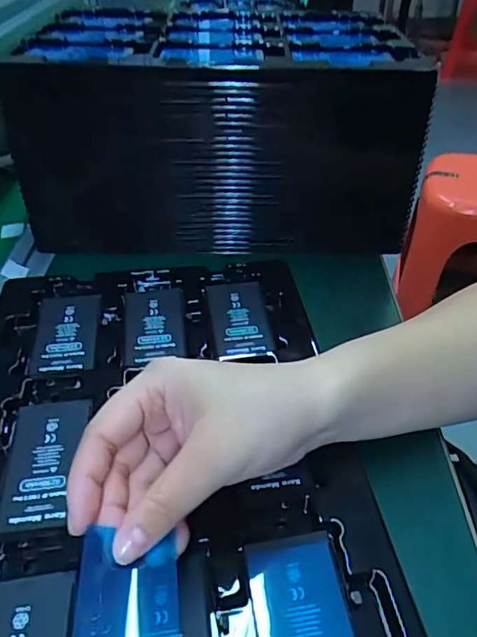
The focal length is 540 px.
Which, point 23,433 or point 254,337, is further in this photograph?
point 254,337

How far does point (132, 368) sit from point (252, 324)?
0.310ft

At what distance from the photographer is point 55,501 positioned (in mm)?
292

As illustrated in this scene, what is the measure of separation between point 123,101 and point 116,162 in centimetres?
5.7

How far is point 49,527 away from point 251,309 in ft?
0.661

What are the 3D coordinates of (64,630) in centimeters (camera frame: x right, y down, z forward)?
(-7.7, 13.8, 24.6)

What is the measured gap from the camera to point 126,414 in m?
0.249

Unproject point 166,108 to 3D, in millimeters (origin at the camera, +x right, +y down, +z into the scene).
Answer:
(-55, -160, 406)

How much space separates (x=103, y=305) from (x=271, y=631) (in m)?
0.258

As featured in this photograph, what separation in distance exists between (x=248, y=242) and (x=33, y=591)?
31.7 cm

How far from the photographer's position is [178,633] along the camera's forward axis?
0.798ft

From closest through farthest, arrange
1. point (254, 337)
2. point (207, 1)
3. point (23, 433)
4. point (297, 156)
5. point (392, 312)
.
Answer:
point (23, 433)
point (254, 337)
point (297, 156)
point (392, 312)
point (207, 1)

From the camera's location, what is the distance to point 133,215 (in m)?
0.471

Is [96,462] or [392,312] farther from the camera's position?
[392,312]

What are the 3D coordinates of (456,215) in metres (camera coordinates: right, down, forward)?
(0.432, -0.205, 1.037)

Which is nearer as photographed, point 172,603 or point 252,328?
point 172,603

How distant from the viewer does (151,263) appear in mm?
495

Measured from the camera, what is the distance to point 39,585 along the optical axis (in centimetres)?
26.0

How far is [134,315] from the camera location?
40.9cm

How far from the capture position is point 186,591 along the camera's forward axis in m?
0.255

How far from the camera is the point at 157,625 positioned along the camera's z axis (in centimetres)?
24.5

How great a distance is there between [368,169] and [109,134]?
0.707 feet

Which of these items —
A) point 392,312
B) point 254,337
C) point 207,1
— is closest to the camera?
point 254,337
